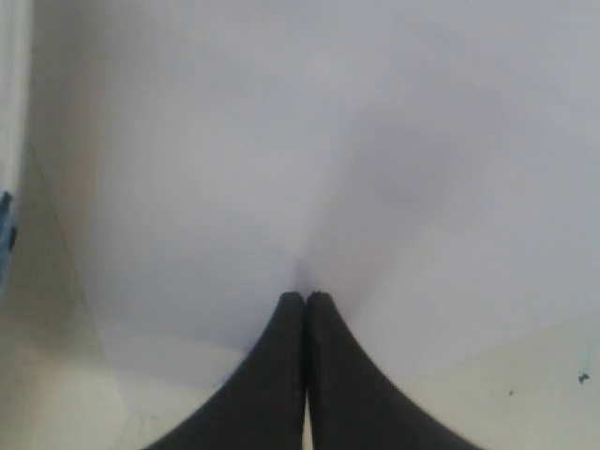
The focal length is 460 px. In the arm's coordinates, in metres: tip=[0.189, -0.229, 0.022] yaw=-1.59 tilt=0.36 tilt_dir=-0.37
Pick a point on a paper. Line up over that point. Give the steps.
Paper: pixel (327, 141)
Spot straight below the gripper: (301, 322)
Offset right in the image ≈ 0.007 m
Offset up in the image ≈ 0.048 m
Image right, in the arm's axes = (cos(yaw), sin(yaw)) = (cos(-1.59), sin(-1.59)) = (-0.019, -1.000)
Image up, in the arm's axes = (-sin(yaw), cos(yaw)) = (1.000, -0.019)
Move = offset right × image right + offset up × image up = 0.007 × (-0.019, -1.000) + 0.048 × (1.000, -0.019) = (0.048, -0.008) m
New position = tip + move = (0.189, -0.229) + (0.048, -0.008) = (0.237, -0.237) m
Length of the move = √(0.048² + (-0.008)²) = 0.049 m
Lined up to begin with (within 0.02 m)? 0.049 ≥ 0.02, so no
